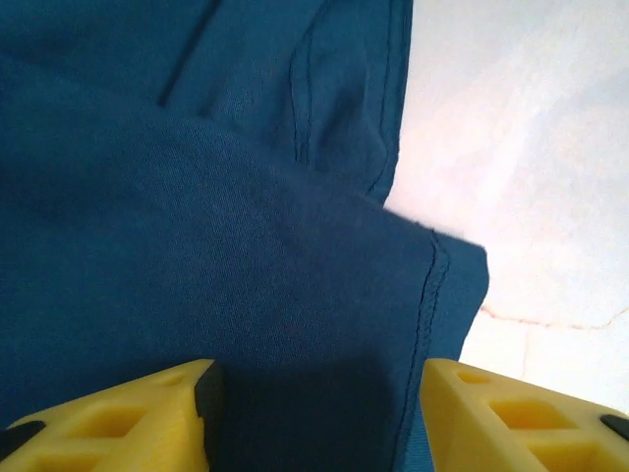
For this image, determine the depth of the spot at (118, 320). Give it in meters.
The camera is 0.09 meters from the spot at (118, 320).
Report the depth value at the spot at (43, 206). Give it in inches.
I'd estimate 4 inches.
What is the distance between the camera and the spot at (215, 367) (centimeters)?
Looks like 9 centimeters.
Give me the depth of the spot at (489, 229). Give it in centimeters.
14 centimeters.
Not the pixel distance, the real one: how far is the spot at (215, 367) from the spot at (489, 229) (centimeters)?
11 centimeters or so.
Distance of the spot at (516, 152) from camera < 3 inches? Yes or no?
no
